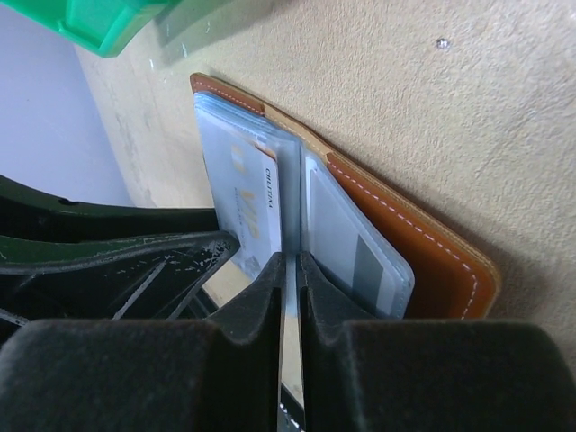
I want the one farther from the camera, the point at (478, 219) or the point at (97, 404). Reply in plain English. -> Farther: the point at (478, 219)
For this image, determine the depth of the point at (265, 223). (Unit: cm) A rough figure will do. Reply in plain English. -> Close to 15 centimetres.
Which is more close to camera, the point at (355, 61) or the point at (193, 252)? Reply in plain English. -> It's the point at (355, 61).
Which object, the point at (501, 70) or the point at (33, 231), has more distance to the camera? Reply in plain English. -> The point at (33, 231) is the farther one.
